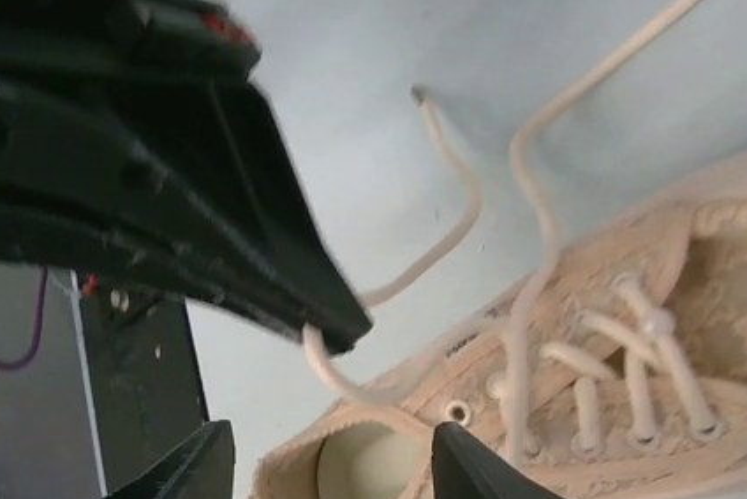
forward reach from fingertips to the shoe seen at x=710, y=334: 50 millimeters
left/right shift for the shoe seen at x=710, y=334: 111 millimeters right
